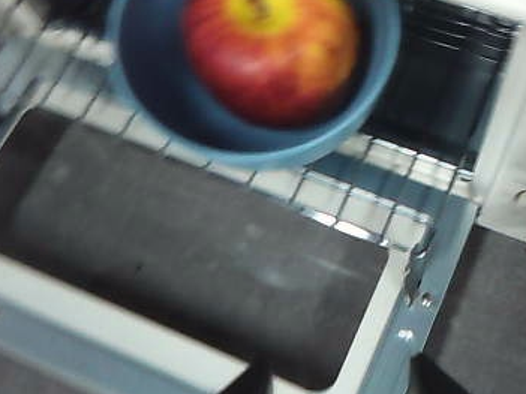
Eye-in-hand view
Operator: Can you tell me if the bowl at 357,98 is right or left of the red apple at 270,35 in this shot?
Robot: right
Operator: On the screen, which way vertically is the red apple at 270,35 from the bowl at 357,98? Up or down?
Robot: up
